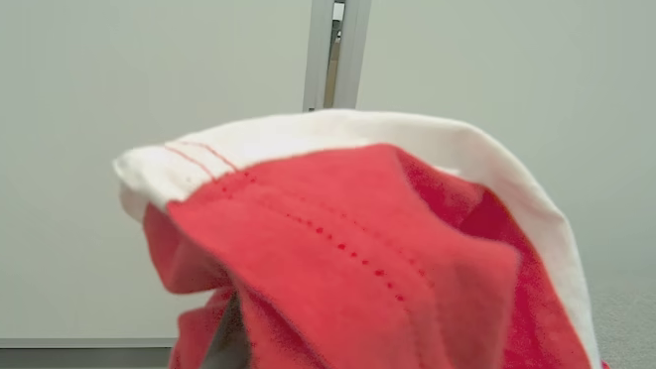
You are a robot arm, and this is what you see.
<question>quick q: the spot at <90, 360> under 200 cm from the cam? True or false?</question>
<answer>true</answer>
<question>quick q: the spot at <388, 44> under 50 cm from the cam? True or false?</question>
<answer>false</answer>
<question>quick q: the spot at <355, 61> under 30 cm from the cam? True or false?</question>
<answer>false</answer>
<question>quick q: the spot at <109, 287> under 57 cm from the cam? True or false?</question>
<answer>false</answer>
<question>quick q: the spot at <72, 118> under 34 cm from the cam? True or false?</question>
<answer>false</answer>
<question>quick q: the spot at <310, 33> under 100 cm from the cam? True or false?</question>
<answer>true</answer>
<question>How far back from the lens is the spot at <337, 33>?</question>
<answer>76 cm</answer>
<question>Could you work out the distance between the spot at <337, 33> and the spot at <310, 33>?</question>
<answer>4 cm</answer>
